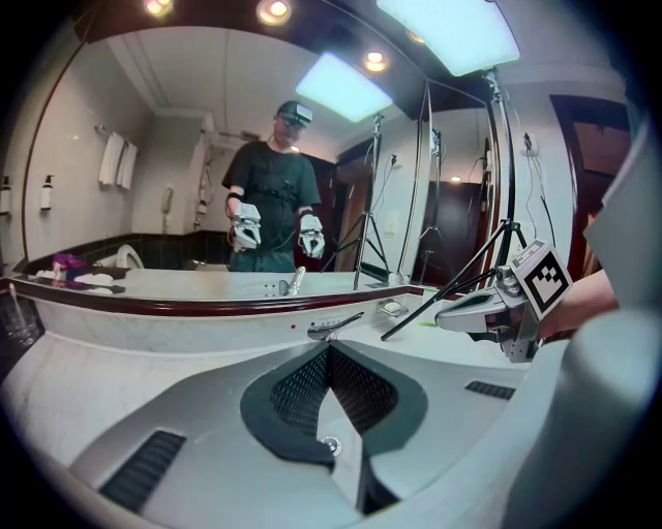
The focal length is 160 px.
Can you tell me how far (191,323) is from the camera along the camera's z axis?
237mm

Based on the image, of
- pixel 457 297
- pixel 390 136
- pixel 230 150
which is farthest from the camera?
pixel 230 150

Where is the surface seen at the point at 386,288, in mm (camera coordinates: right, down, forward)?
(204, 95, 526)

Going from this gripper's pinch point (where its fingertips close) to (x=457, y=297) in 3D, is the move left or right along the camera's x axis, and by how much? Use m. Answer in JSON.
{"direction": "right", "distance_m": 0.543}

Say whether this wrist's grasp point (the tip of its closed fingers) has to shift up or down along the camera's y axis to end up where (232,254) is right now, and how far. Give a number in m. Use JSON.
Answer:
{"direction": "up", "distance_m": 0.094}

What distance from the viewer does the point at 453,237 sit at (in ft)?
2.389

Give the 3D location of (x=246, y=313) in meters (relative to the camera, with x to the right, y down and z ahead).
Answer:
(-0.167, 0.106, 0.289)

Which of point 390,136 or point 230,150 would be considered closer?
point 390,136

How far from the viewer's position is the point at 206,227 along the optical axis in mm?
1695

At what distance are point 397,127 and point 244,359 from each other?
5.297 ft

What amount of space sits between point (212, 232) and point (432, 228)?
237.1 cm

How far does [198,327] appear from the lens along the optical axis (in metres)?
0.244

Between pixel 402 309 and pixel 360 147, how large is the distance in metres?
1.801

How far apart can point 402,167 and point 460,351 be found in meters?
1.108

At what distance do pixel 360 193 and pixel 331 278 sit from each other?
45.21 inches

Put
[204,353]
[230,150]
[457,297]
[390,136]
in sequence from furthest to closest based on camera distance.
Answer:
[230,150], [390,136], [457,297], [204,353]

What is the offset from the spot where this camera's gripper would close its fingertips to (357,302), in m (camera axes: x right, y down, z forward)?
(0.078, 0.066, 0.339)

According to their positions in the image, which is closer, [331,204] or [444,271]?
[444,271]

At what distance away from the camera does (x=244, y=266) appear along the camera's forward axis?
0.811 meters

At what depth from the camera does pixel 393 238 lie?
0.995 metres

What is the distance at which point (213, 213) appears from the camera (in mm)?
1697

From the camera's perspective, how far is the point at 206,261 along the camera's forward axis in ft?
5.964

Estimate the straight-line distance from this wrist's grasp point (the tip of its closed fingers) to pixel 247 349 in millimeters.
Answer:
315

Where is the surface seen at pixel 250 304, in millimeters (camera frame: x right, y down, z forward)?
(-160, 87, 296)

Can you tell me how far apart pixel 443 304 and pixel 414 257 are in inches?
9.10

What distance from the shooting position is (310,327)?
0.388m
